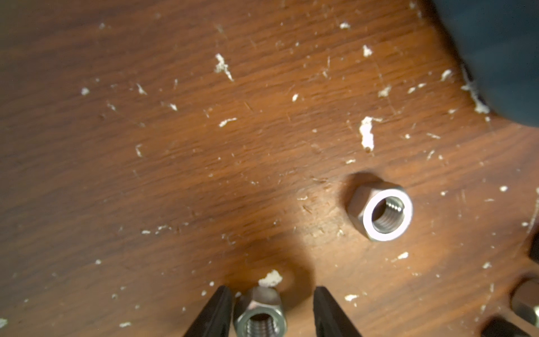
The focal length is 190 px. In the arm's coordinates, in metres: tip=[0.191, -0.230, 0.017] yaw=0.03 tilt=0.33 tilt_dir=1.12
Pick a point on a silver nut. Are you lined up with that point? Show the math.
Silver nut: pixel (261, 316)
Spot straight below the gripper: (270, 290)
Error right in the image ≈ -0.004 m
Error up in the image ≈ -0.014 m
Image right, in the arm's axes = (cos(yaw), sin(yaw)) = (cos(0.03), sin(0.03)) = (1.000, 0.030)
Image up, in the arm's axes = (-sin(yaw), cos(yaw)) = (-0.030, 1.000)
Move = error right × image right + error up × image up = -0.004 × (1.000, 0.030) + (-0.014) × (-0.030, 1.000) = (-0.004, -0.014) m
New position = tip + move = (0.191, -0.230) + (-0.004, -0.014) = (0.187, -0.244) m
Distance to move = √((-0.004)² + (-0.014)²) = 0.015 m
Lined up (within 0.02 m)? 0.015 < 0.02, so yes
